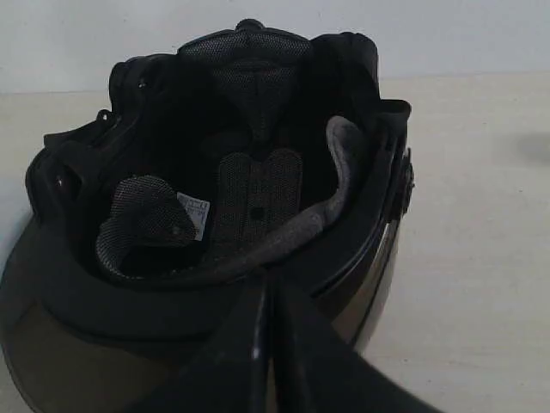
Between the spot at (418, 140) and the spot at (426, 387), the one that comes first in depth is the spot at (426, 387).
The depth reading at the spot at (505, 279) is 323 mm.
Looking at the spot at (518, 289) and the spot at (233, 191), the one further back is the spot at (233, 191).
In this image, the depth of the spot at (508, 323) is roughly 292 mm.
